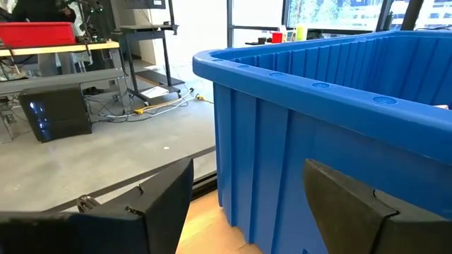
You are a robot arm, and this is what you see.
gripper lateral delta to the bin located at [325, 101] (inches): right: 1.5
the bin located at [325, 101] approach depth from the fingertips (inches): 0.6
